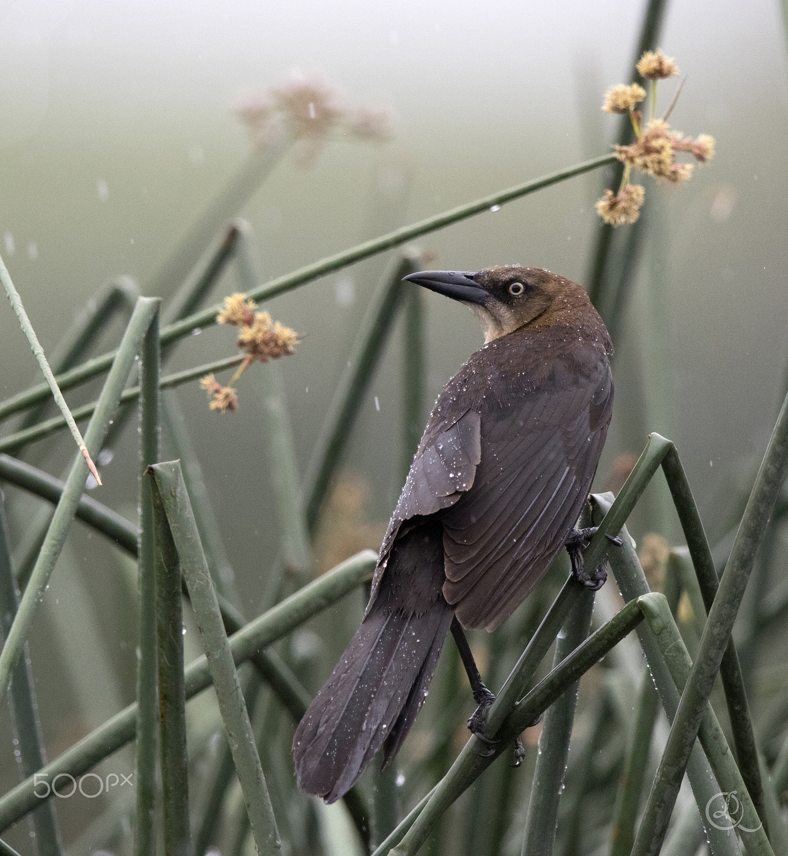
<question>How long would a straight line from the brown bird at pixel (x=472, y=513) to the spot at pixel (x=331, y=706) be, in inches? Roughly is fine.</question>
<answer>4 in</answer>
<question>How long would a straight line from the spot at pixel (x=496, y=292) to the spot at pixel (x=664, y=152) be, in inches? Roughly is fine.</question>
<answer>6 in</answer>
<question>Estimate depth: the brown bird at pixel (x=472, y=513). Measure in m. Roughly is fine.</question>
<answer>0.52 m from the camera.</answer>
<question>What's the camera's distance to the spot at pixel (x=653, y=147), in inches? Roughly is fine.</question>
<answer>Its depth is about 20 in.</answer>
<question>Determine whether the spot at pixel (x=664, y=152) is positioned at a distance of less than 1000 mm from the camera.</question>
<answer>Yes.</answer>
